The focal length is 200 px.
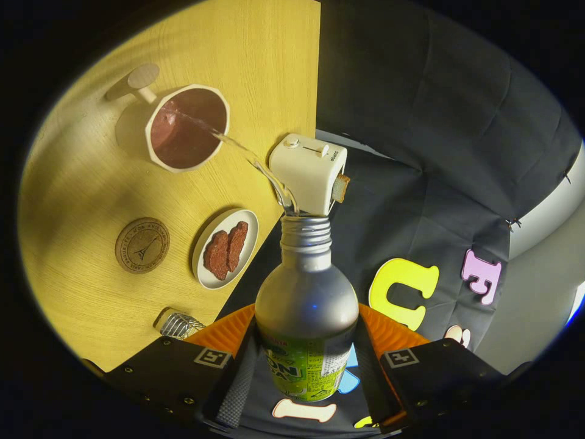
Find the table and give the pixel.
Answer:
[80, 183]

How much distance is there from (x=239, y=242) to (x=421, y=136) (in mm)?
914

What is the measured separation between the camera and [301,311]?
91 millimetres

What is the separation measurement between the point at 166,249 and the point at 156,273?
5.0cm

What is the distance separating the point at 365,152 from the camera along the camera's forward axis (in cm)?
99.7

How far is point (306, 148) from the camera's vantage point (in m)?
0.41

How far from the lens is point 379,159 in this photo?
0.98 metres

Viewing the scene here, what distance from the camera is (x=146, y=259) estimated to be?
221mm

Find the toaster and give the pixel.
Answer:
(309, 172)

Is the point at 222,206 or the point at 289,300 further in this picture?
the point at 222,206

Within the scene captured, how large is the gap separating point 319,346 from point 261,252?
2.138 ft

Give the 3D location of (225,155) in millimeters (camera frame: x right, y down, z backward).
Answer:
(-113, -121, -305)

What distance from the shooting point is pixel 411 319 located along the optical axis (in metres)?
0.62

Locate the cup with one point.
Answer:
[187,128]

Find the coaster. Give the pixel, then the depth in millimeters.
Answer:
(142,246), 210 millimeters

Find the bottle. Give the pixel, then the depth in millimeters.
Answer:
(306,305), 92 millimeters

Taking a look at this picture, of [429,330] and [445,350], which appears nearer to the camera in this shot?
[445,350]

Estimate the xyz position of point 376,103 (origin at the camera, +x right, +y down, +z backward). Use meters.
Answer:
(0.347, -0.590, -0.676)

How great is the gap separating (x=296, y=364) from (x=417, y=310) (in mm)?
822

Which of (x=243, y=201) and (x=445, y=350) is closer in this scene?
(x=445, y=350)

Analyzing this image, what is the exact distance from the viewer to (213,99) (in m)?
0.12

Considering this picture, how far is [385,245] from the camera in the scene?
763 millimetres
